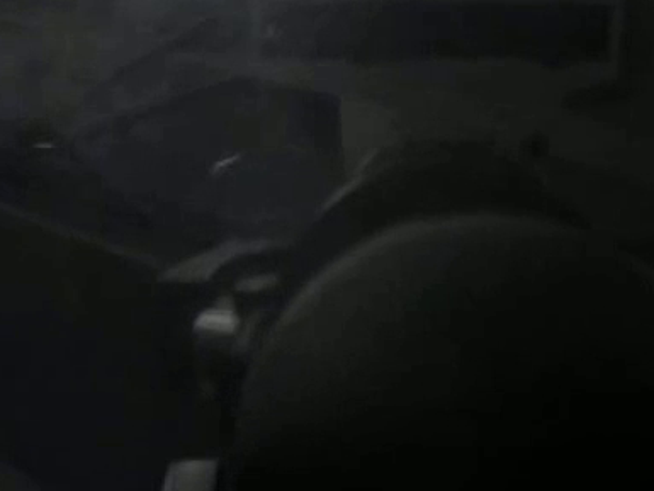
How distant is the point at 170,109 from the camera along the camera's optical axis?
0.250 m

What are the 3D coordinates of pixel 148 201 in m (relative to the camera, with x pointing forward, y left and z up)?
(0.254, 0.036, 0.009)

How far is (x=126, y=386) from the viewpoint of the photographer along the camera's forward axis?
261 millimetres

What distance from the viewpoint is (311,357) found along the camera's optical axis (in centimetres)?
14.6

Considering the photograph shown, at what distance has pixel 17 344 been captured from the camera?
0.849ft

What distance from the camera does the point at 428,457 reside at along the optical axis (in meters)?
0.144

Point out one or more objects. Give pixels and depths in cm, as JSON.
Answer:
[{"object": "round black knob", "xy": [484, 430], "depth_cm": 14.4}]

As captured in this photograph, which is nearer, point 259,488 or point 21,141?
point 259,488

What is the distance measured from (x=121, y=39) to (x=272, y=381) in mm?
121

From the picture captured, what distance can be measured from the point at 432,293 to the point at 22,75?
0.133 meters

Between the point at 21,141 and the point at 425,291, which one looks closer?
the point at 425,291

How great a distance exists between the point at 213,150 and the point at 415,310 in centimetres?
11.5

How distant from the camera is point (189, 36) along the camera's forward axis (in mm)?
247

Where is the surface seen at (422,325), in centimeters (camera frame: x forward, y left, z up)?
(14.5, -1.1, -0.9)

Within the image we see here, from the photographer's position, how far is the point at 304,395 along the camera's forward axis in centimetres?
14.6

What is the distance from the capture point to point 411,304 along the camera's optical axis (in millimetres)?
145

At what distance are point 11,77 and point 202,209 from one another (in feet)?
0.149
